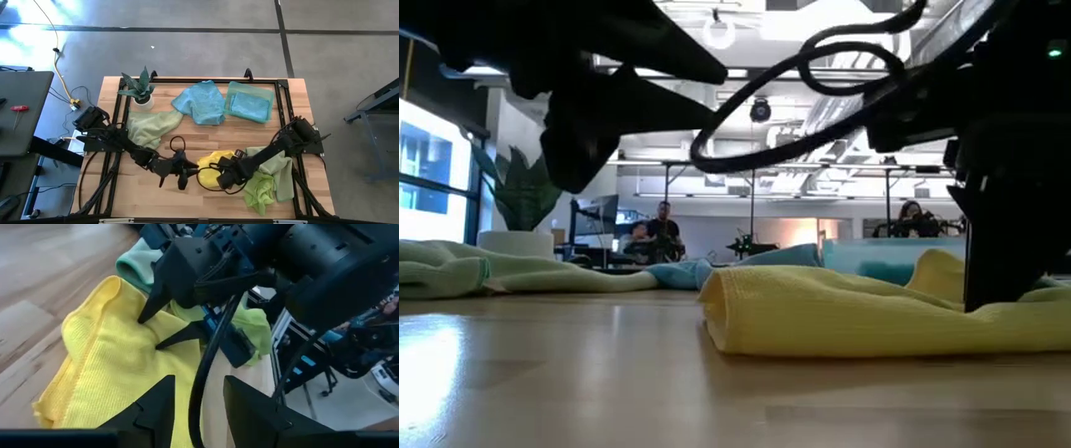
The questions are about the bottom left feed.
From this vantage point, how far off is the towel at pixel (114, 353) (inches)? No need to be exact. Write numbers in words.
nine inches
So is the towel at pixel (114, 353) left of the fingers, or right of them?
left
